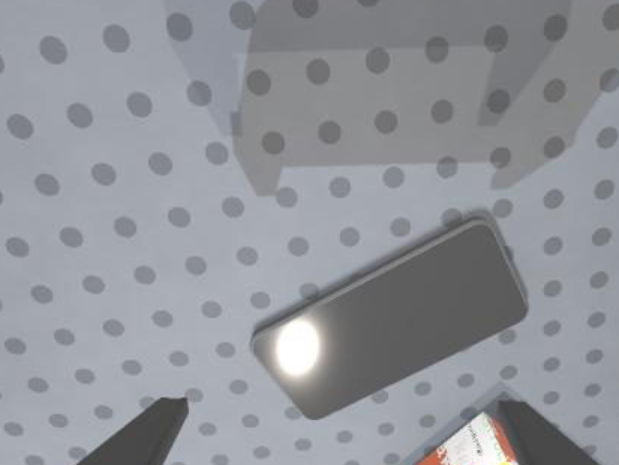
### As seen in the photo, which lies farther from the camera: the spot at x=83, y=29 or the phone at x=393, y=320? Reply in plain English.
Of the pair the spot at x=83, y=29 and the phone at x=393, y=320, the one farther out is the phone at x=393, y=320.

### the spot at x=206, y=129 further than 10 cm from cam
Yes

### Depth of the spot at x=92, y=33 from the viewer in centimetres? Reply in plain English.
From the viewpoint of this photo, the spot at x=92, y=33 is 17.4 cm away.

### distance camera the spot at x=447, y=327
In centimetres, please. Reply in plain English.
The spot at x=447, y=327 appears at a camera distance of 21.0 cm.

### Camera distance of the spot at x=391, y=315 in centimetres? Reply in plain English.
The distance between the camera and the spot at x=391, y=315 comes out to 20.9 cm.

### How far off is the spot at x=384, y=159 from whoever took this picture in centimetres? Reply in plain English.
As far as I can tell, the spot at x=384, y=159 is 18.6 cm from the camera.

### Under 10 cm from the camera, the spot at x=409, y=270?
No

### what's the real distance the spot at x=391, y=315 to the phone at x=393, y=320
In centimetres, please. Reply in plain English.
Between the spot at x=391, y=315 and the phone at x=393, y=320, the distance is 0.3 cm.

